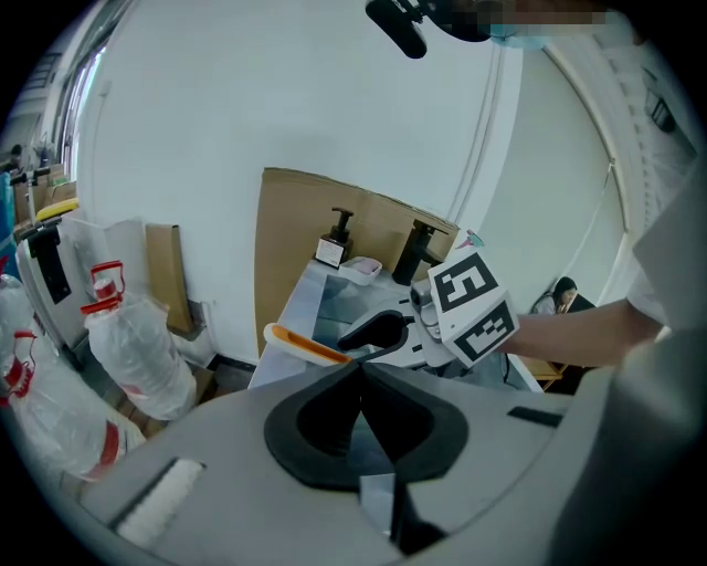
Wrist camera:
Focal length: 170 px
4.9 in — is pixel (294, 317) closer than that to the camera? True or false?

False

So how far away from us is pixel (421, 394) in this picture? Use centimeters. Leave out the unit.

6.4

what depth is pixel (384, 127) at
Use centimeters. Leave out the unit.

35.9

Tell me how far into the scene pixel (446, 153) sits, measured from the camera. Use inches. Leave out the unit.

15.4

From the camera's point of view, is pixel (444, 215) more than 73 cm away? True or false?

False

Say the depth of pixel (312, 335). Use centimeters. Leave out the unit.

20.5

